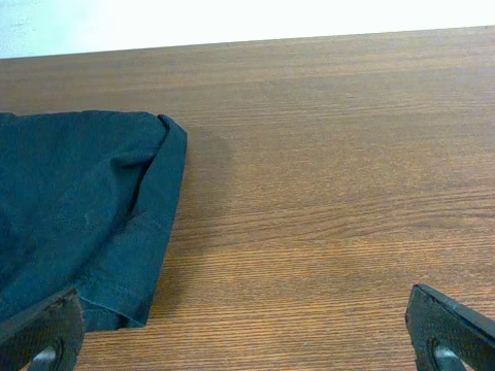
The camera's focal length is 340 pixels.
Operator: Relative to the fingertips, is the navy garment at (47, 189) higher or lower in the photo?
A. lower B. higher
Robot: B
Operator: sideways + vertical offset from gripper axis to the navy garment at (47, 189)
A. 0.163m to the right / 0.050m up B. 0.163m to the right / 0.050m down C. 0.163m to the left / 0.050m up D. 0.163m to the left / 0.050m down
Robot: D
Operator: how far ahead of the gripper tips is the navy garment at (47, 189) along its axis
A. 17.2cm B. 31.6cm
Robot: A
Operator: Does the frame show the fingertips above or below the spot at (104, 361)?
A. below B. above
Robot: B
